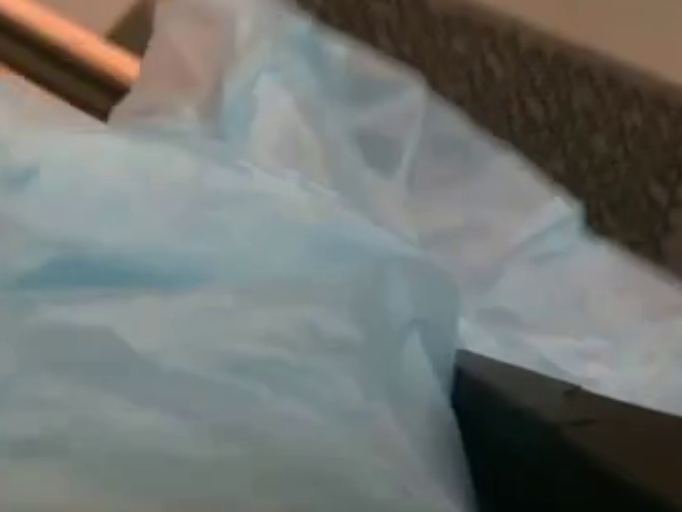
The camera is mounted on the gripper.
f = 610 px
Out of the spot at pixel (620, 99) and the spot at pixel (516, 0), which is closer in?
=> spot at pixel (620, 99)
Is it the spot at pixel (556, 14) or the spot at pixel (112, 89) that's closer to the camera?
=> spot at pixel (112, 89)
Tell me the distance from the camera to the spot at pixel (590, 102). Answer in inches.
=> 23.6
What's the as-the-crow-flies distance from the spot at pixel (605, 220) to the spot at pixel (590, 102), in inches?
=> 5.3
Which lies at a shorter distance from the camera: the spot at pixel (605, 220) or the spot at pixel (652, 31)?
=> spot at pixel (605, 220)
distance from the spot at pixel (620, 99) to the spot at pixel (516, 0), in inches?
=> 39.1
